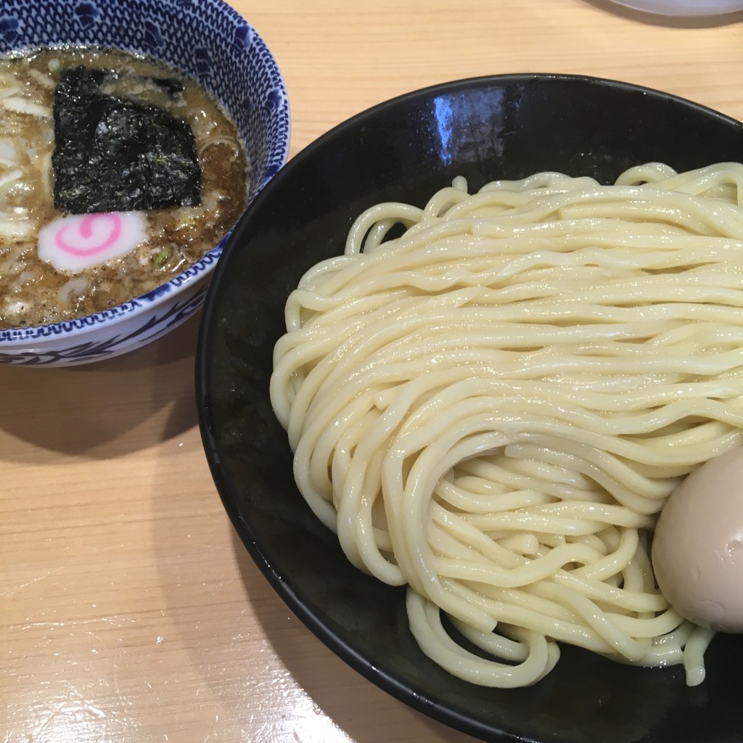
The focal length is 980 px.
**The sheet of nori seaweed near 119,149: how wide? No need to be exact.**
approximately 55 millimetres

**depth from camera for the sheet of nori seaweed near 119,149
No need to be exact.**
approximately 347 millimetres

